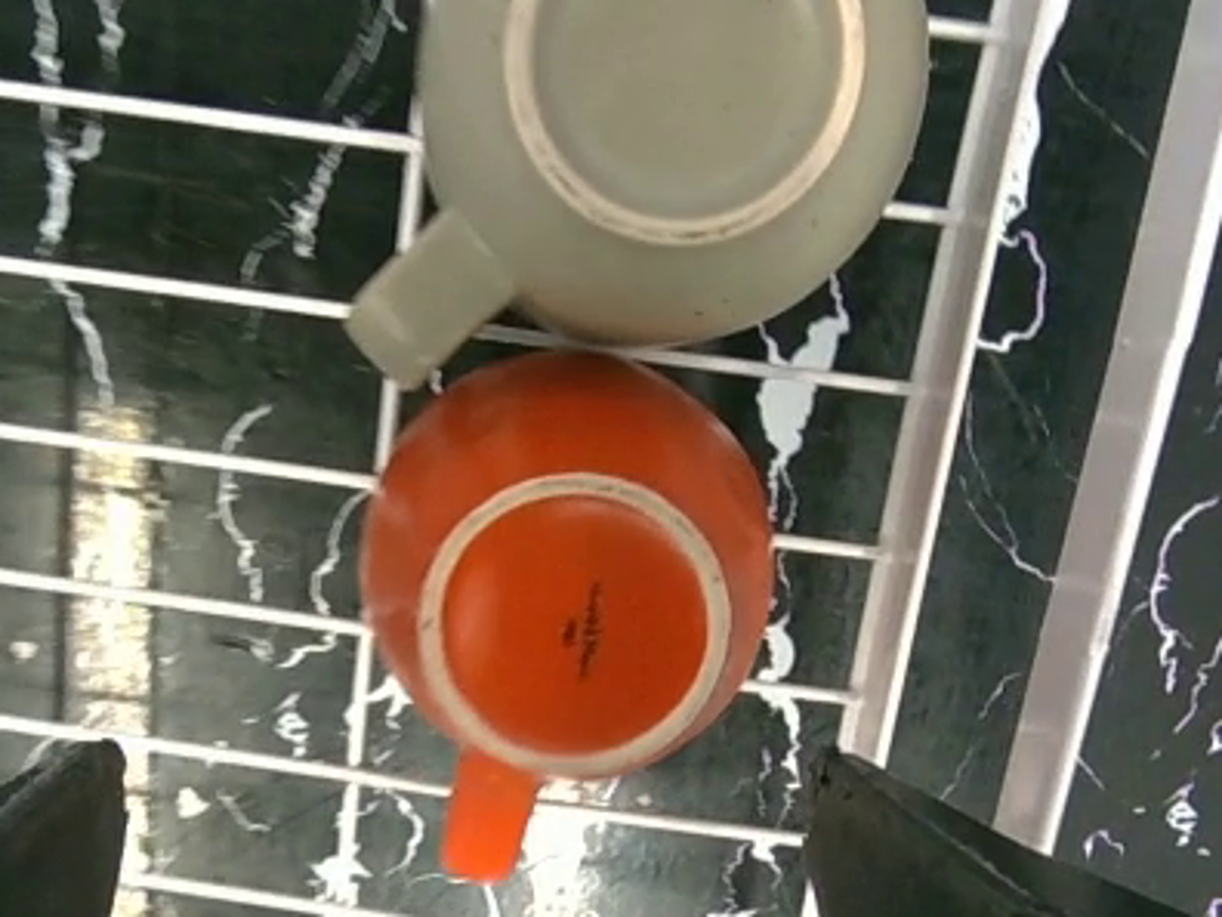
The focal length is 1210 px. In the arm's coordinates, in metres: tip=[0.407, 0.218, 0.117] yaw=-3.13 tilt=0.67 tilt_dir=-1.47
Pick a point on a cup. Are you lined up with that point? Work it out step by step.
Cup: pixel (566, 569)
Where the gripper would land, going straight down: (463, 762)
Error right in the image ≈ 0.013 m
Error up in the image ≈ 0.027 m
Image right, in the arm's axes = (cos(yaw), sin(yaw)) = (cos(-3.13), sin(-3.13)) = (-1.000, -0.012)
Image up, in the arm's axes = (-sin(yaw), cos(yaw)) = (0.012, -1.000)
Move = error right × image right + error up × image up = 0.013 × (-1.000, -0.012) + 0.027 × (0.012, -1.000) = (-0.013, -0.027) m
Target = tip + move = (0.407, 0.218) + (-0.013, -0.027) = (0.394, 0.191) m
Length of the move = √((-0.013)² + (-0.027)²) = 0.030 m
Lined up (within 0.02 m)? 0.030 ≥ 0.02, so no
